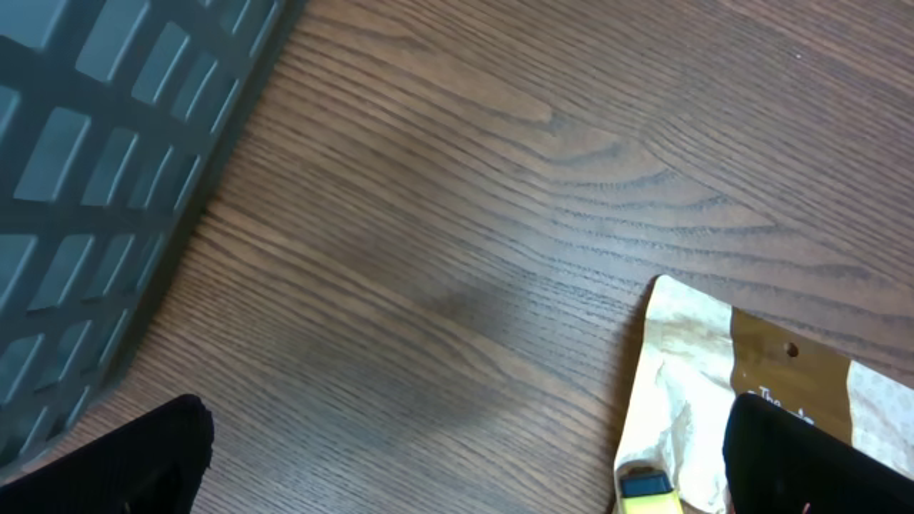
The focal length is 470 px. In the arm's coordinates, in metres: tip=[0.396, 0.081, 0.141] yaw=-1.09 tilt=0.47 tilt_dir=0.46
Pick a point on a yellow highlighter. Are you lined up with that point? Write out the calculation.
Yellow highlighter: at (651, 483)
Spot straight below the gripper: (454, 328)
Offset right in the picture ≈ 0.091 m
Offset up in the picture ≈ -0.066 m
Picture right, in the arm's axes = (cos(yaw), sin(yaw)) = (cos(-1.09), sin(-1.09)) = (0.462, -0.887)
Picture up, in the arm's axes = (-sin(yaw), cos(yaw)) = (0.887, 0.462)
Move = offset right * picture right + offset up * picture up = 0.091 * (0.462, -0.887) + (-0.066) * (0.887, 0.462) = (-0.017, -0.111) m
Goal = tip + move = (0.396, 0.081) + (-0.017, -0.111) = (0.379, -0.030) m
Length of the move = sqrt((-0.017)^2 + (-0.111)^2) = 0.112 m
Lined up (within 0.02 m)? 0.112 >= 0.02, so no
